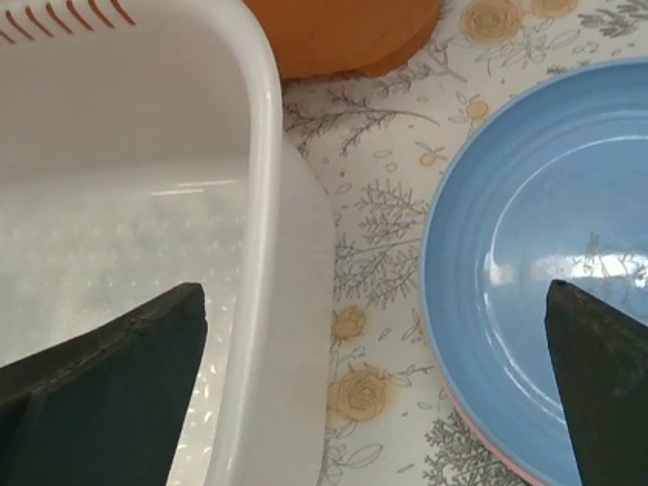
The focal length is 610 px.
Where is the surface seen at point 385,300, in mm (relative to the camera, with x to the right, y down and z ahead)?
(34, 32, 335)

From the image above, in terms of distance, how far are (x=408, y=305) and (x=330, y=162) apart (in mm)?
105

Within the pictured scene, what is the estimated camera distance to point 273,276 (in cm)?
20.7

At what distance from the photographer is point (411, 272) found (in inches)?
13.17

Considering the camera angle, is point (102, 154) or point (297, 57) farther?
point (102, 154)

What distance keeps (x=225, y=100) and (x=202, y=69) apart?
26mm

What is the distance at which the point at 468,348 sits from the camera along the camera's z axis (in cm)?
27.3

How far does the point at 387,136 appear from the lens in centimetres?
36.8

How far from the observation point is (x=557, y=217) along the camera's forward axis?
281 mm

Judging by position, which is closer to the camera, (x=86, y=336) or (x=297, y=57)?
(x=86, y=336)

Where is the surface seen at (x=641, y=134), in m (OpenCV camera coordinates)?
(0.151, -0.052, 0.274)

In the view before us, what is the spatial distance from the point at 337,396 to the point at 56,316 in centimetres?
20.1

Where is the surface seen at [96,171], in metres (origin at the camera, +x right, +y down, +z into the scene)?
(-0.152, -0.048, 0.419)

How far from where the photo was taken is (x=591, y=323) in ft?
0.370

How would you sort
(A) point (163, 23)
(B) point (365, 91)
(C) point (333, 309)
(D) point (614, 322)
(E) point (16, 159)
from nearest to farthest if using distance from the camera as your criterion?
(D) point (614, 322), (A) point (163, 23), (C) point (333, 309), (B) point (365, 91), (E) point (16, 159)

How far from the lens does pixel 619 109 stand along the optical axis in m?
0.275

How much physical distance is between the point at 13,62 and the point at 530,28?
0.954 feet

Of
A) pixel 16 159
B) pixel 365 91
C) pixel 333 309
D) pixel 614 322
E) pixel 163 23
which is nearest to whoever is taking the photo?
pixel 614 322

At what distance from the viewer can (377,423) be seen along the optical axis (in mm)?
316

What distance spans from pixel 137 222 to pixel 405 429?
0.726 ft

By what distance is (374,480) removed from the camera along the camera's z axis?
1.009 ft

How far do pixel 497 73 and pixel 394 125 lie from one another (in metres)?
0.070

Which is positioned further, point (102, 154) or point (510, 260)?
point (102, 154)
